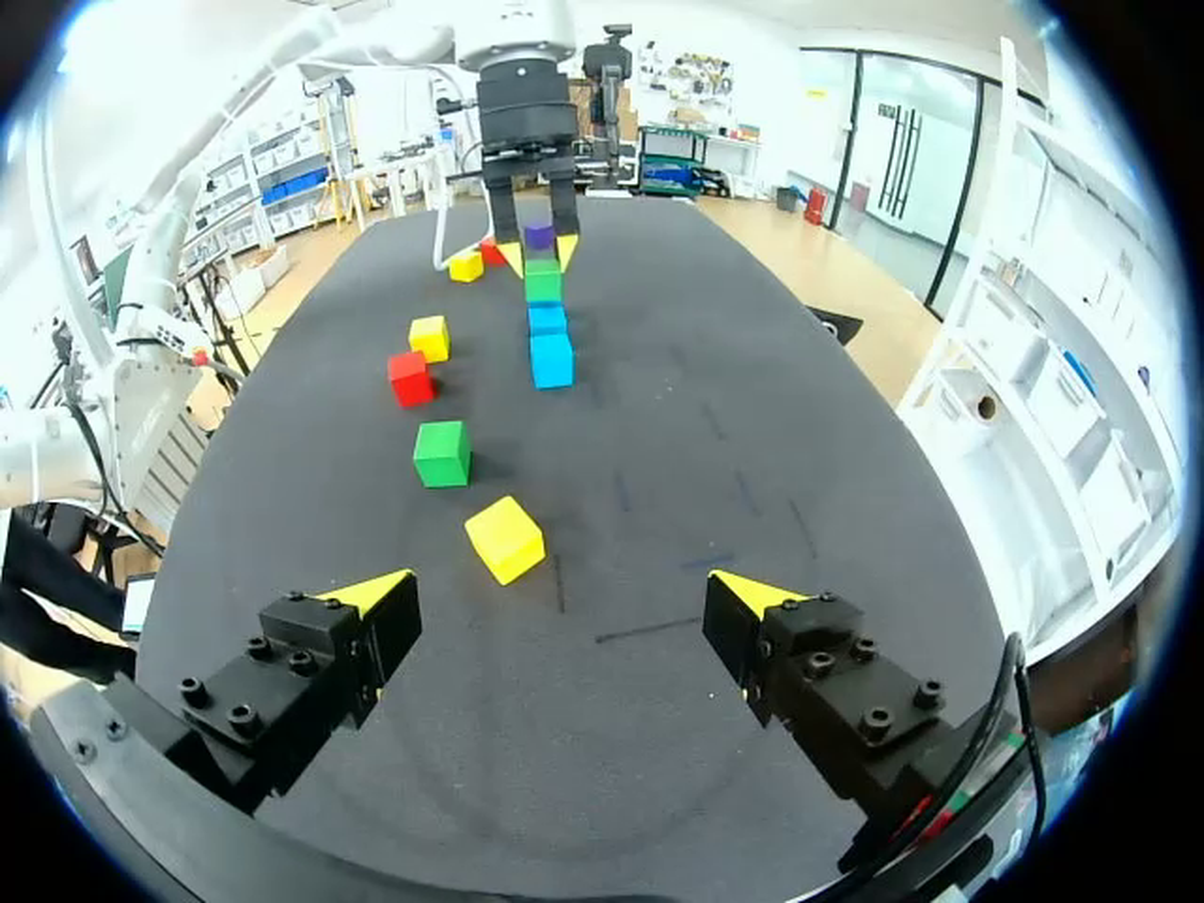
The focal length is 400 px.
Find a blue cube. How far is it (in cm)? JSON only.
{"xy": [550, 348], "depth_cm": 29.9}
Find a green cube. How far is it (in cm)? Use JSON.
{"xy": [441, 450], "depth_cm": 23.1}
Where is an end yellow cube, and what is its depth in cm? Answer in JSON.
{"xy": [465, 268], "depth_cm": 43.3}
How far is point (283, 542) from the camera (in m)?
0.213
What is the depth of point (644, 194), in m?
3.282
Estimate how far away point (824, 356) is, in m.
0.352
